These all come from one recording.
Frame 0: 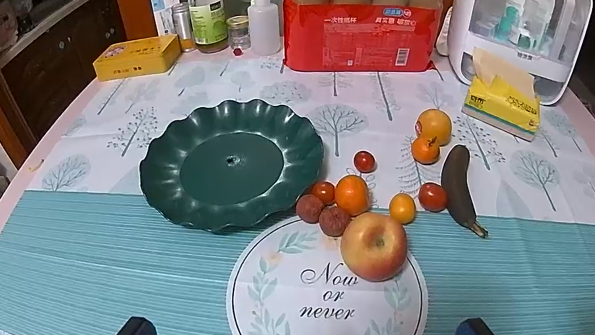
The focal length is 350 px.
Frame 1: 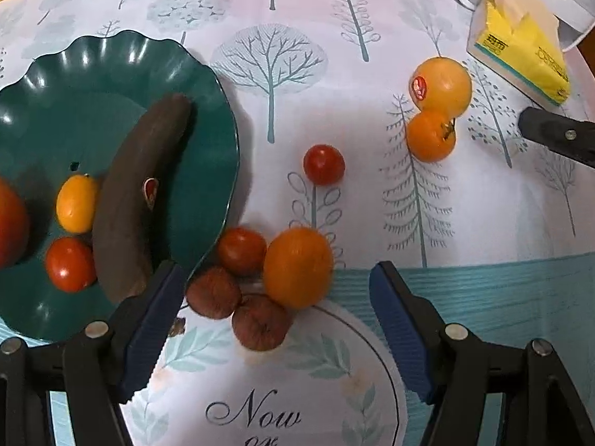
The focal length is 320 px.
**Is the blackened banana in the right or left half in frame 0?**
right

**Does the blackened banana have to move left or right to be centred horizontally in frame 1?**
right

